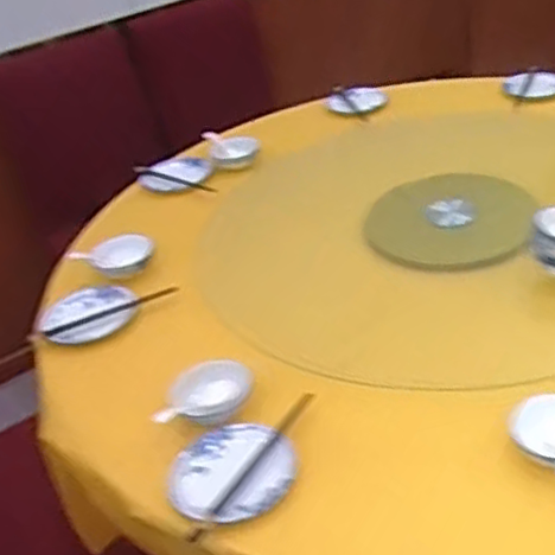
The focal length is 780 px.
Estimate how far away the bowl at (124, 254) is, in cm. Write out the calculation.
Edge pixels: (86, 261), (154, 247)
Physical size ≈ 12.9 cm
Size in the image = √((154 - 86)² + (261 - 247)²) = 69 px
Depth = focal length × physical size / size in the image = 780 × 12.9 / 69 = 145.8 cm
